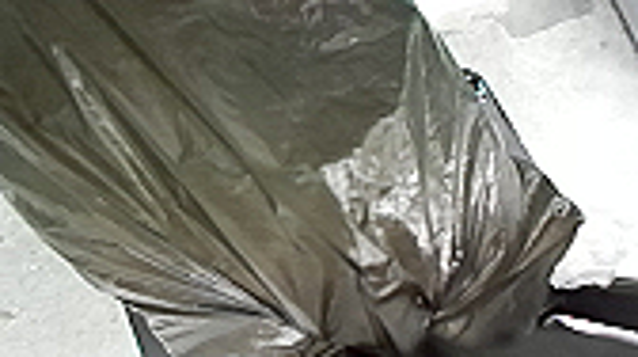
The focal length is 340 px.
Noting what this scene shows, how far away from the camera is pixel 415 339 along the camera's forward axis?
13.4cm

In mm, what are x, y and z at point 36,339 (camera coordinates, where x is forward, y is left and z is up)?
(591, 486, -278)

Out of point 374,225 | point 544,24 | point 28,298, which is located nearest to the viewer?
point 374,225

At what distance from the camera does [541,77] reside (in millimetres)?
1088

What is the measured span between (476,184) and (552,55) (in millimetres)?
1256

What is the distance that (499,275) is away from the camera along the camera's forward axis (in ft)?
0.470

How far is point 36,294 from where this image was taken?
0.588m

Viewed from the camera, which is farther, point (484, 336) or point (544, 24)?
point (544, 24)

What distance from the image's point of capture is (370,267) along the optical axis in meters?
0.131

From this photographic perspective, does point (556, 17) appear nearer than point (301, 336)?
No

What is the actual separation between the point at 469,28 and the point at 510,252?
1.056 metres

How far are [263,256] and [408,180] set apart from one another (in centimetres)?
6.5

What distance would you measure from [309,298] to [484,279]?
2.84 inches

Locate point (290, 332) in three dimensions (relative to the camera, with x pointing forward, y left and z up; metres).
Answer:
(0.148, 0.012, -0.066)

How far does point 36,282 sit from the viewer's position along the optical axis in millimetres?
588

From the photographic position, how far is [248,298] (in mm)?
148

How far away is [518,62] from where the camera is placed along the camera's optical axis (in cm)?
105.7

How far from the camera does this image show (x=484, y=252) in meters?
0.141

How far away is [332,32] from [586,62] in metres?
1.382

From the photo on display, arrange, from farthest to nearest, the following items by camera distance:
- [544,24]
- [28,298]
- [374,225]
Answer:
[544,24] > [28,298] > [374,225]

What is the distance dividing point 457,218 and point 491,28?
1.113 m

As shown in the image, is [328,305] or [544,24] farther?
[544,24]

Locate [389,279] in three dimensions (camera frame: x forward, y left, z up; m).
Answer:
(0.131, -0.027, -0.038)
